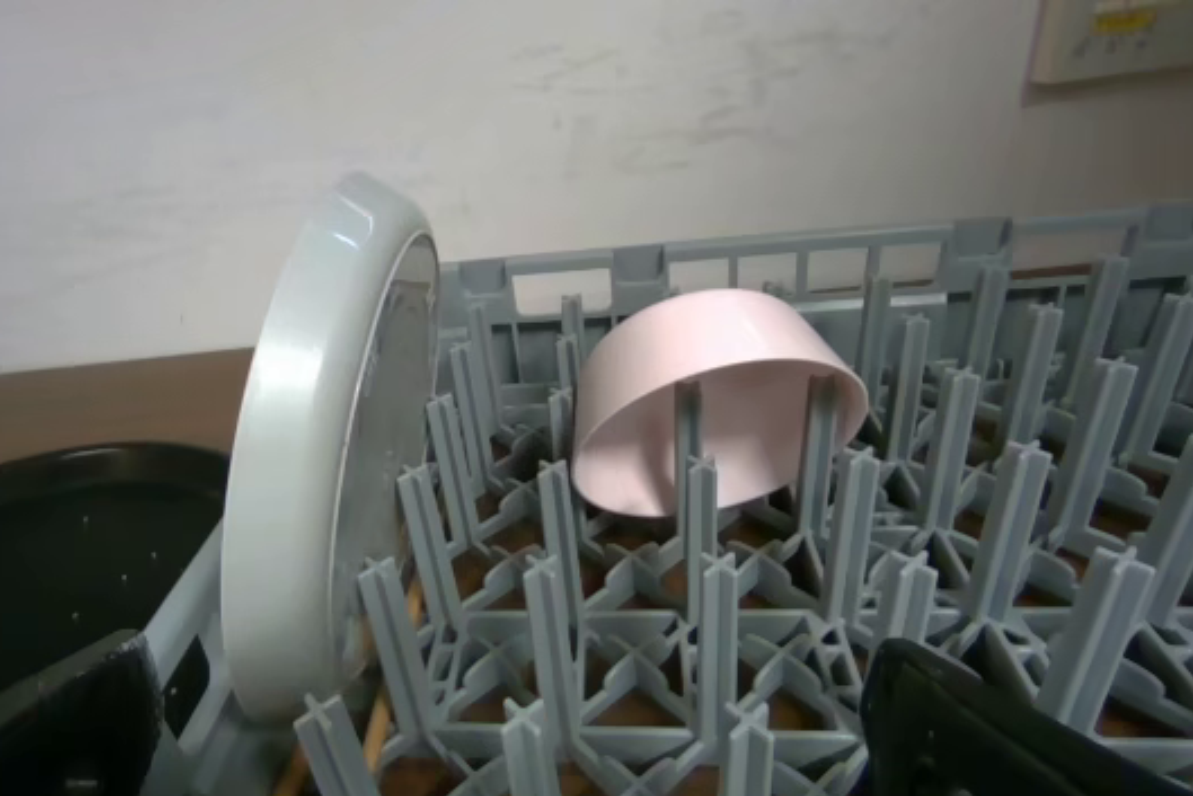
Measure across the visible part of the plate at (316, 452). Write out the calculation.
Real size ≈ 16.3 cm
Edge pixels: (269, 720), (383, 186)
Size in pixels = √((383 − 269)² + (720 − 186)²) = 546 px
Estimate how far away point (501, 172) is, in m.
0.573
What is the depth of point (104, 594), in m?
0.379
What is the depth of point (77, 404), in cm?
59.8
